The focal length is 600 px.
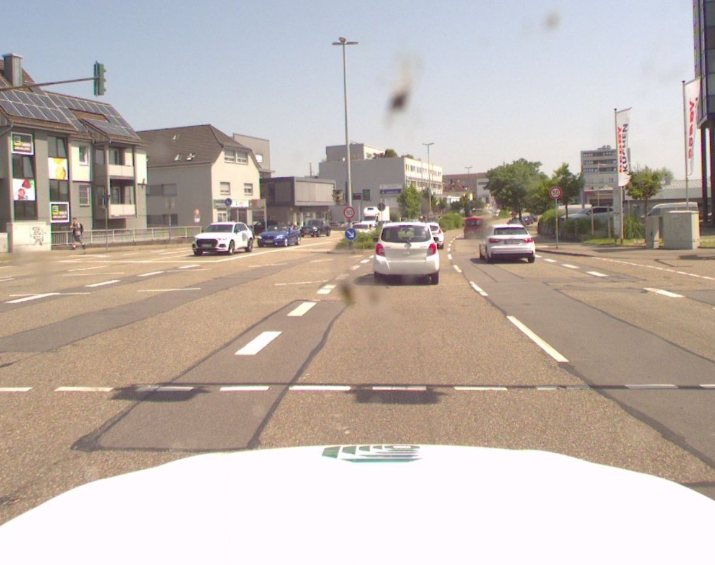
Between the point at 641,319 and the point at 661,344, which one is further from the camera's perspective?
the point at 641,319

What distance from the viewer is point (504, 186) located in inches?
3016

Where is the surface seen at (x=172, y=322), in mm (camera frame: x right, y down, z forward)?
(-2915, 595, 9555)

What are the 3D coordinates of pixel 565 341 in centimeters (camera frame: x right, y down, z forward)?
(263, 71, 771)

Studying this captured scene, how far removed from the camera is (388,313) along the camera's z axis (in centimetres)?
1025

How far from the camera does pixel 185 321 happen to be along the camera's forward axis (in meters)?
9.61

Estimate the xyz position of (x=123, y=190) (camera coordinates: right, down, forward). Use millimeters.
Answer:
(-19540, -7584, 49515)

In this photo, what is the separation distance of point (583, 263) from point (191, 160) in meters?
50.3

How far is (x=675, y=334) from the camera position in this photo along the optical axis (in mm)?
8062

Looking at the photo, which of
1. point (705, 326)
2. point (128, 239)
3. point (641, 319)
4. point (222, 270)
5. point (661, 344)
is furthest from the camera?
point (128, 239)

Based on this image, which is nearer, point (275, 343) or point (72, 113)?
point (275, 343)

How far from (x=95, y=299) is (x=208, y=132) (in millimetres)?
56987

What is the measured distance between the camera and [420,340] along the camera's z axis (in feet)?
25.8

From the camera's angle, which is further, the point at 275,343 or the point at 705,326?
the point at 705,326

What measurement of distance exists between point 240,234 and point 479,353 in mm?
24200

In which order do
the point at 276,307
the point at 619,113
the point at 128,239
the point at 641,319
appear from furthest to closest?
the point at 128,239 → the point at 619,113 → the point at 276,307 → the point at 641,319

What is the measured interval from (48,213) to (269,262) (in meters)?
24.3

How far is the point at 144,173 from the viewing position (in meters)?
52.0

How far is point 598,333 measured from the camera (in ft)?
26.8

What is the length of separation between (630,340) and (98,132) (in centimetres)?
4640

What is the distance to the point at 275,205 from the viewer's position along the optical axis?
7774cm

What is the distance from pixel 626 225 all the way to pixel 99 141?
125ft

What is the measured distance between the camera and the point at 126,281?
16476 mm
